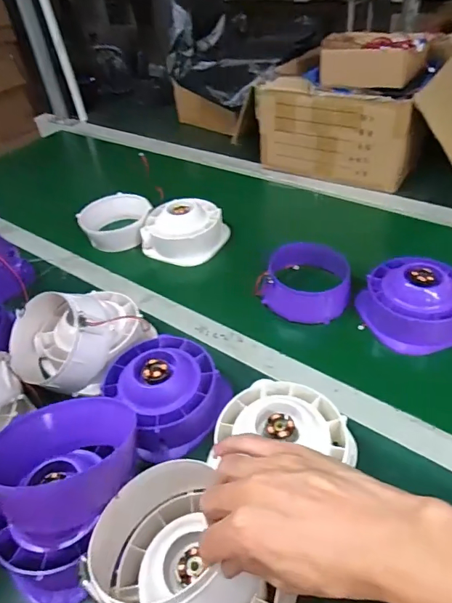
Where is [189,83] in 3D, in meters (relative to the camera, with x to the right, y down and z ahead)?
(-0.082, -0.487, 0.978)

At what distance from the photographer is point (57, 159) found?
1264 millimetres

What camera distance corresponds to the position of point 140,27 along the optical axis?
50.69 inches

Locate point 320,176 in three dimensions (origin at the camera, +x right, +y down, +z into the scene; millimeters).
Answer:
(187, -247, 863)

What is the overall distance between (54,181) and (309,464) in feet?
4.040

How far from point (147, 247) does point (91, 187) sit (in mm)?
713

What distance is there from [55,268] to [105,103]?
0.773 meters

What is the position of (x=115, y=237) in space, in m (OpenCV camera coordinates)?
(-0.196, -0.112, 0.773)

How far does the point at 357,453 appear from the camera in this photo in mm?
456

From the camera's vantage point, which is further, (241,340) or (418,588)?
(241,340)

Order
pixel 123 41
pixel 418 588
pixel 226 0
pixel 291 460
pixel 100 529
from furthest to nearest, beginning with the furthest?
pixel 123 41 > pixel 226 0 > pixel 100 529 > pixel 291 460 > pixel 418 588

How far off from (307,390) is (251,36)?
1.073 meters

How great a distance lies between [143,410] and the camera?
0.465 metres

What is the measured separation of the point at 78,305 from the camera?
20.28 inches

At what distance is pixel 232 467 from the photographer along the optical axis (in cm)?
28.1

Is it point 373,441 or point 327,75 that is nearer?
point 373,441

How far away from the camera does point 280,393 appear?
1.557 ft

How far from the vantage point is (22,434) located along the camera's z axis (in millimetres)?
405

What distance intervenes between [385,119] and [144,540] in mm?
739

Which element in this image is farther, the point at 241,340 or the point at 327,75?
the point at 327,75

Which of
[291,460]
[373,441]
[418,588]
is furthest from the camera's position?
[373,441]

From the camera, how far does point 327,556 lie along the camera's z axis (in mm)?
221

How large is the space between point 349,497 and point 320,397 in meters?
0.225
